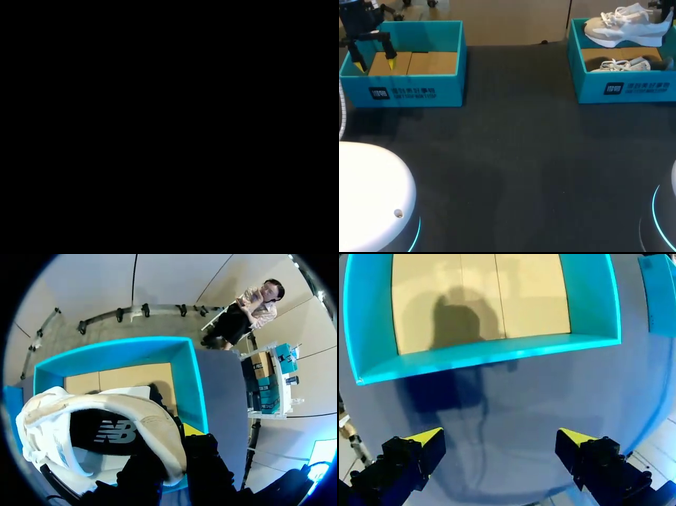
camera range to the surface at [415, 255] - 19.1 centimetres
the surface at [495, 493] distance from the surface at [415, 255] - 69.6 centimetres
depth reading for the surface at [387, 309] - 20.4 centimetres
far object the surface at [509, 290] vs the surface at [368, 374] - the surface at [509, 290]
the surface at [473, 330] depth (from camera) - 27.2 centimetres
